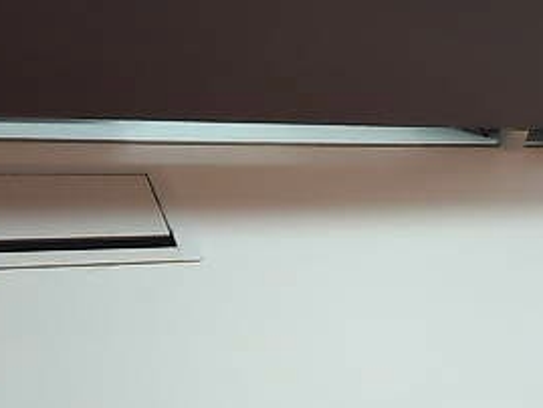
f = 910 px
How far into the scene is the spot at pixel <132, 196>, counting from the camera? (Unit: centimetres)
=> 60.7 cm.
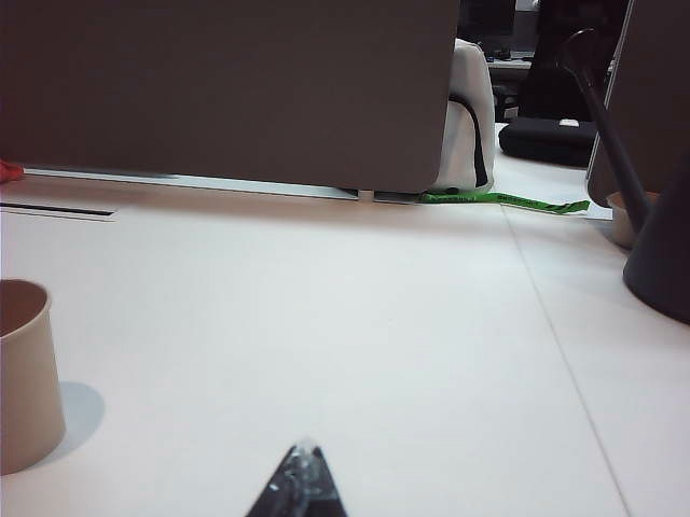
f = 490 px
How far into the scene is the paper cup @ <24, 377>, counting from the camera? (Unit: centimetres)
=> 26.2 cm.
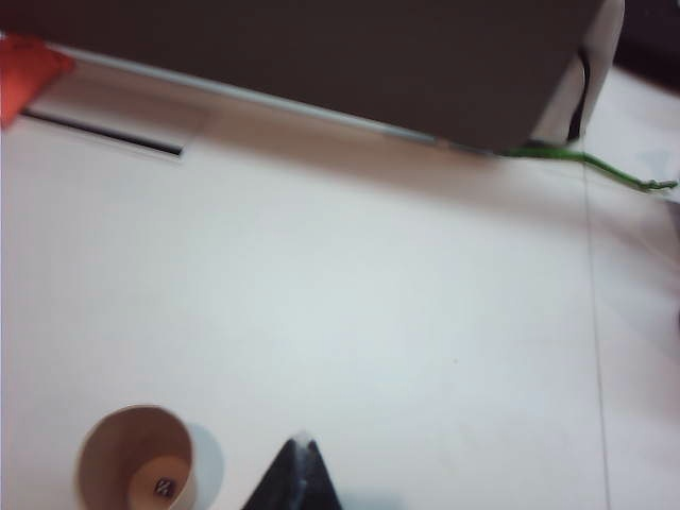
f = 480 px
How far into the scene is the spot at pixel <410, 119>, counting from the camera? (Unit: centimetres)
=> 63.5 cm.
